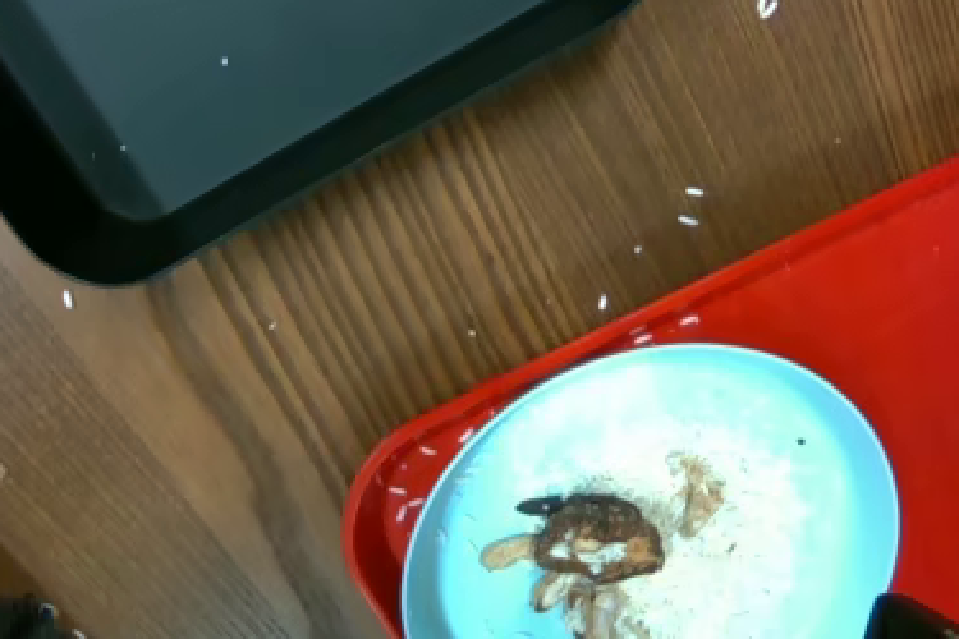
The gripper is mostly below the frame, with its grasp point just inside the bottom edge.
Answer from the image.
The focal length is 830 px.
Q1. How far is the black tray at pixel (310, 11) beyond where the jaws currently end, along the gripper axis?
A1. The axial distance from the jaws to the black tray at pixel (310, 11) is 18.9 cm.

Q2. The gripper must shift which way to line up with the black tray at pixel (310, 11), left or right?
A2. To reach the black tray at pixel (310, 11), the hand has to go left.

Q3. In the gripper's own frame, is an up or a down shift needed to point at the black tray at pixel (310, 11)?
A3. In the gripper's frame, the vertical direction toward the black tray at pixel (310, 11) is up.

